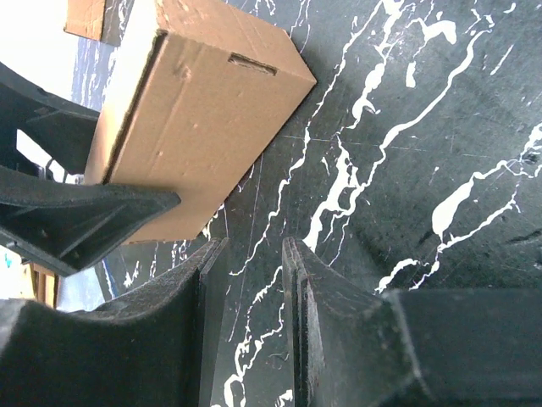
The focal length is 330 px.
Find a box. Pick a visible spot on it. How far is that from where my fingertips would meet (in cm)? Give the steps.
Where the fingertips would meet: pixel (253, 244), depth ≈ 14.9 cm
Box: pixel (209, 80), depth ≈ 16.5 cm
Ahead = object depth - fingertip depth = 16.5 - 14.9 = 1.6 cm
Right of the fingertips ≈ -2.3 cm
Down from the fingertips ≈ -8.0 cm
Distance = sqrt(ahead^2 + right^2 + down^2) = sqrt(1.6^2 + (-2.3)^2 + (-8.0)^2) = 8.5 cm
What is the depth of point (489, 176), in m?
0.131
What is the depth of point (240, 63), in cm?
16.5
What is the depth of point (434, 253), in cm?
14.8
